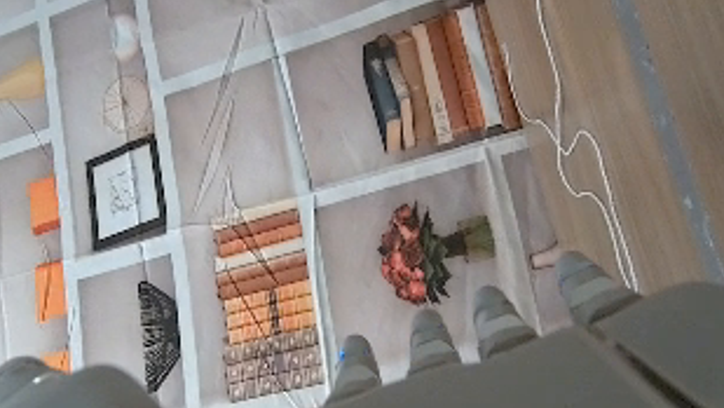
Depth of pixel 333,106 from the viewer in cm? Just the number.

57.6

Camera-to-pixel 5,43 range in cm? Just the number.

67.8

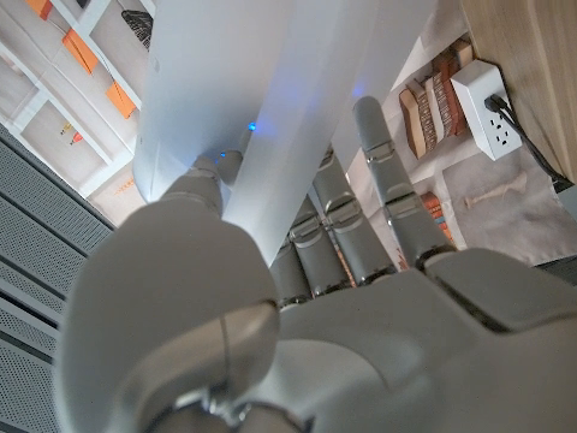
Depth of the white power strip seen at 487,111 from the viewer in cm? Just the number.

42.1

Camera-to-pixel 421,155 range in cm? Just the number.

51.5

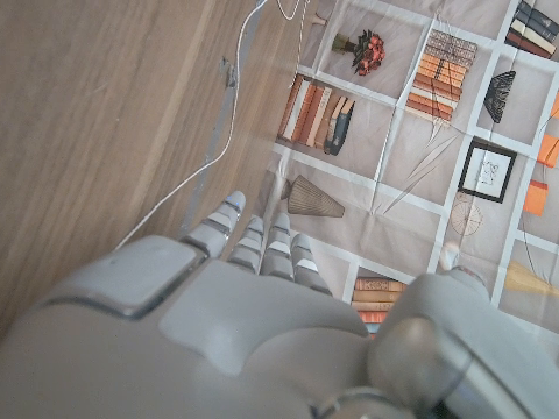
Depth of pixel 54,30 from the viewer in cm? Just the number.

11.0

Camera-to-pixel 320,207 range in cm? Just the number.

53.4

